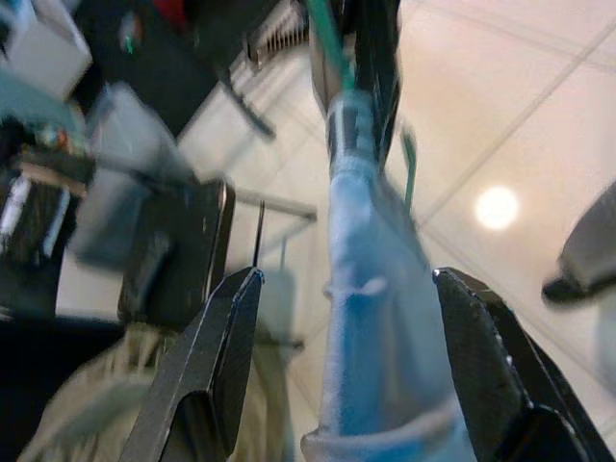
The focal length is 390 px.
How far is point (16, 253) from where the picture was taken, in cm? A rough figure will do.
86
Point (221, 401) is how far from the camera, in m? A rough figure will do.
0.07
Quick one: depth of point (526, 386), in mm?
68
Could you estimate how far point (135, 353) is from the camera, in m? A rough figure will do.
0.89
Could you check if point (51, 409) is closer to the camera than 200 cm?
yes
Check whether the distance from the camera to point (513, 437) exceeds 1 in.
yes
